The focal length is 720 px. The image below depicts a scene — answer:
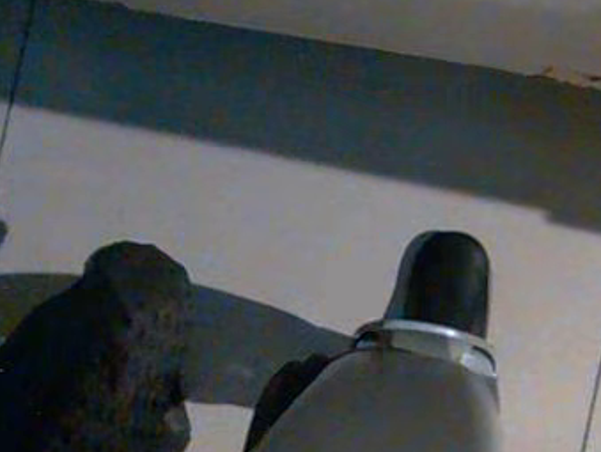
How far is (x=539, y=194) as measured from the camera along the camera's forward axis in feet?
1.861

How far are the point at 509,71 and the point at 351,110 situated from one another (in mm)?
140

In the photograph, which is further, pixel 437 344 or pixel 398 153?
pixel 398 153

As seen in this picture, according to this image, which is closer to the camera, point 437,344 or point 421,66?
point 437,344

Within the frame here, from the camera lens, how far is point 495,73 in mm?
590

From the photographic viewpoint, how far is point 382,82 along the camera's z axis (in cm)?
60.8

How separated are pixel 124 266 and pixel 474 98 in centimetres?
53.0

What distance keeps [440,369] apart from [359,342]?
5.9cm

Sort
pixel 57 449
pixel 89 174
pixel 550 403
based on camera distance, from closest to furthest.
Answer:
pixel 57 449 < pixel 550 403 < pixel 89 174

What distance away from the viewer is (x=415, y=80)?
1.966 feet

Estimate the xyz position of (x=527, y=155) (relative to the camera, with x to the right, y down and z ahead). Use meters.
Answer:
(0.188, -0.059, 0.572)

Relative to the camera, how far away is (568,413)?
554 millimetres

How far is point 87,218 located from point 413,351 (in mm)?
472

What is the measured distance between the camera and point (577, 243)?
558 millimetres

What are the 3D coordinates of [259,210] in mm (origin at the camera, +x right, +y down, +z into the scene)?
(-34, -14, 636)

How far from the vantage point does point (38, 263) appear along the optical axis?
2.234 feet

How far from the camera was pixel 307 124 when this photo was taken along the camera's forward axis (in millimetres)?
635

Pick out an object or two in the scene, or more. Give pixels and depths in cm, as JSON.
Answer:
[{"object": "black cap", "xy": [435, 282], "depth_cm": 54.9}]
